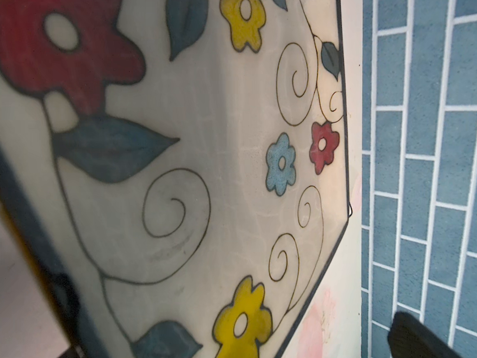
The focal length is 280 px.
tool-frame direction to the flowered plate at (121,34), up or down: Up
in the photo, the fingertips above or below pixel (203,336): Above
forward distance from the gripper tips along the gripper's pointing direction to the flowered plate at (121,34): 4 cm
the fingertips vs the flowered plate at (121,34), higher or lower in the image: Lower
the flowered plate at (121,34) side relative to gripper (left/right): Left
